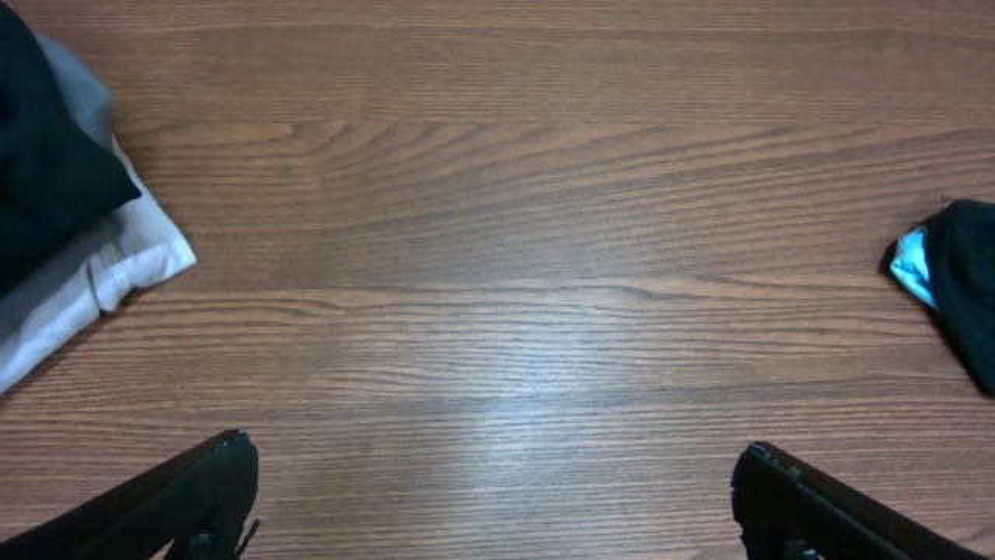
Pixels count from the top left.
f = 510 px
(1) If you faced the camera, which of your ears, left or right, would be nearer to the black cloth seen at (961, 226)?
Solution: left
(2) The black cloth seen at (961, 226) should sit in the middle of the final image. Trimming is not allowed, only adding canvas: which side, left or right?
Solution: right
